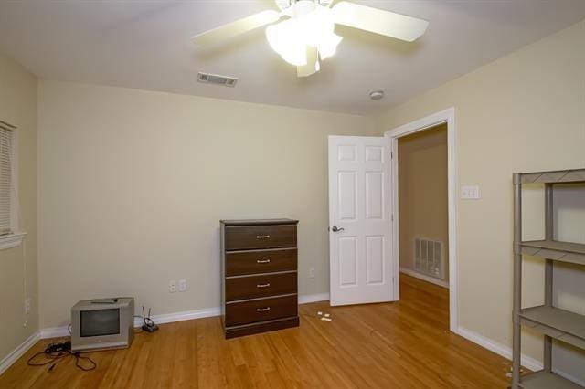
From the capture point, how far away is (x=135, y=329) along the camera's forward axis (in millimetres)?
2863

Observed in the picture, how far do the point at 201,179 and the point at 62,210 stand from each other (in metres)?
1.30

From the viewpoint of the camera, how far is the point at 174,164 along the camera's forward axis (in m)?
3.08

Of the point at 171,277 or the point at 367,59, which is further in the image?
the point at 171,277

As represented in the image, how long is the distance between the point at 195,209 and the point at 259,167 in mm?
869

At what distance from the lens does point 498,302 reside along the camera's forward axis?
237 centimetres

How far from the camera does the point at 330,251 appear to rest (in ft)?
11.2

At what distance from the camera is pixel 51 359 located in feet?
7.63

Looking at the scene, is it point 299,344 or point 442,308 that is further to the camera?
point 442,308

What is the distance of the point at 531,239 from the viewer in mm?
2123

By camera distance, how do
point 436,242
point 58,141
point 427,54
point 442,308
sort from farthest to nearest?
1. point 436,242
2. point 442,308
3. point 58,141
4. point 427,54

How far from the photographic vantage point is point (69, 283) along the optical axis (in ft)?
9.00

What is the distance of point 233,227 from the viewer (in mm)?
2773

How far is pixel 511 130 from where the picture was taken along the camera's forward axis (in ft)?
7.45

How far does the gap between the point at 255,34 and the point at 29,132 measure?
223 cm

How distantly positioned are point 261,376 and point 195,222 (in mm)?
1699

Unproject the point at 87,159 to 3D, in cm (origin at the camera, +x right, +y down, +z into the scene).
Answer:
(-201, -34, 282)

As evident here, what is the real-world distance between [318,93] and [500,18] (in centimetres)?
165

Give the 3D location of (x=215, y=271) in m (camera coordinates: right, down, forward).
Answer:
(-0.86, 0.86, 3.21)

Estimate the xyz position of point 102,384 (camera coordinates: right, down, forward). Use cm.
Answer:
(-132, 133, 200)

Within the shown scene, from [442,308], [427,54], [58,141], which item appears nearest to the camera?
[427,54]

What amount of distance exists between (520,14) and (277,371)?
2.88m
